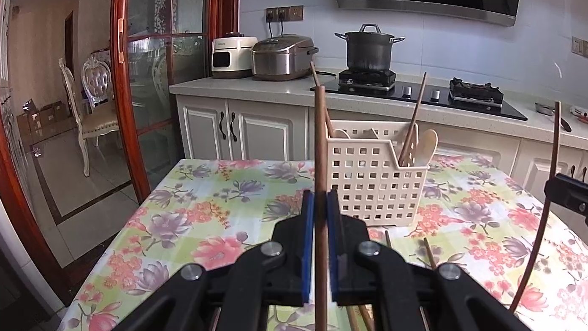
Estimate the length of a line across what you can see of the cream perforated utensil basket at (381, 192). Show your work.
Physical span ≈ 16.1 cm
Edges: (376, 225), (378, 121)
Apparent span = sqrt((378 - 376)^2 + (225 - 121)^2) = 104 px
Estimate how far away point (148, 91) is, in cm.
120.5
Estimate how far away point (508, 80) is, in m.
1.07
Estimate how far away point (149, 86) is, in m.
1.20
